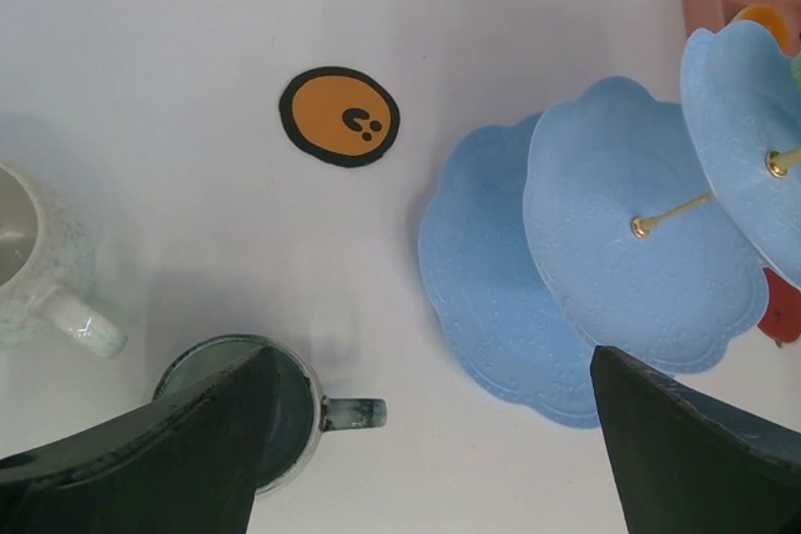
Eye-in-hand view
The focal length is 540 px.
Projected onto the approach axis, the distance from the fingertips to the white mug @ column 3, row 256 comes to 130 mm.
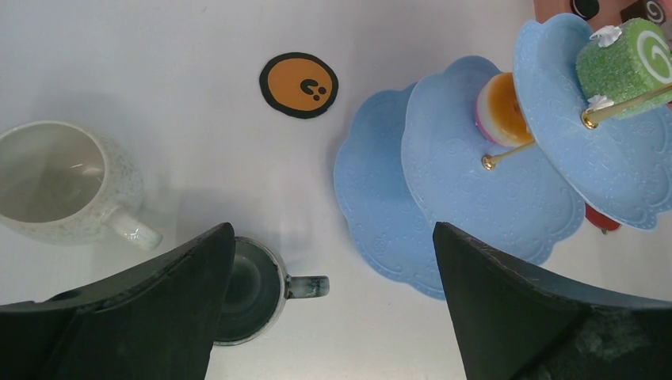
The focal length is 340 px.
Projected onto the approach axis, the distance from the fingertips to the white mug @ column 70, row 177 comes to 120 mm.
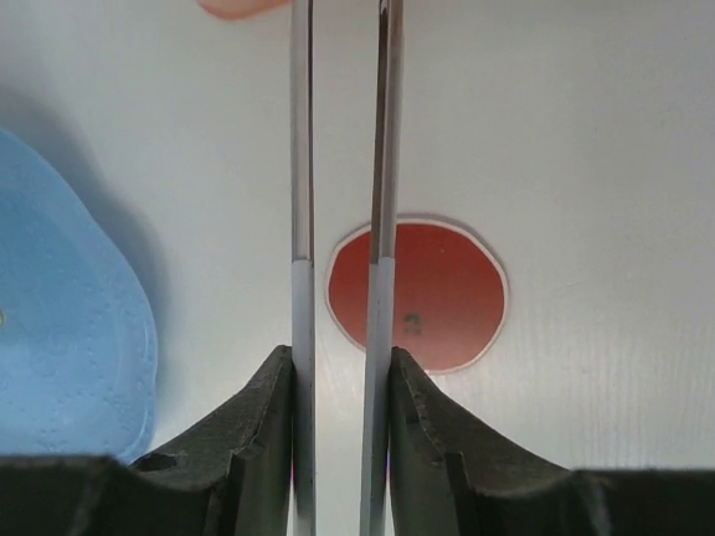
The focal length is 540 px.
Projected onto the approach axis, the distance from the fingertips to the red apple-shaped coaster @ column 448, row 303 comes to 79 mm.
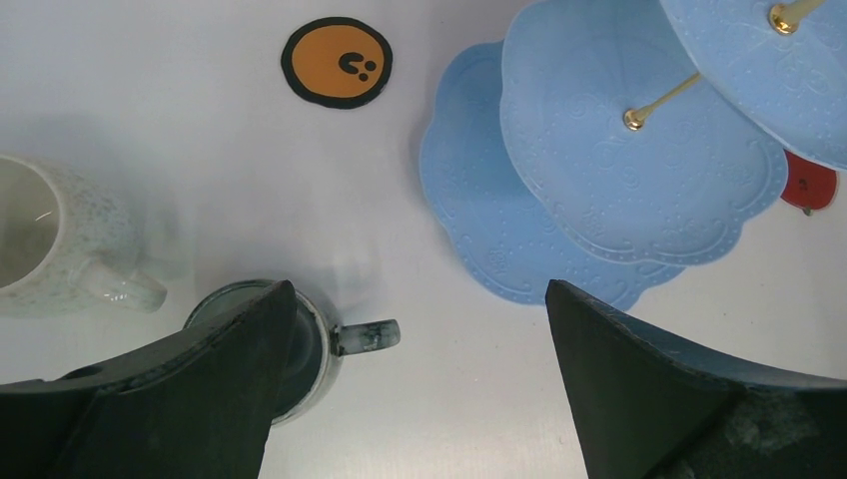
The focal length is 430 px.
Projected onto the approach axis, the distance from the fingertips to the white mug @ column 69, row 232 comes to 66 mm.
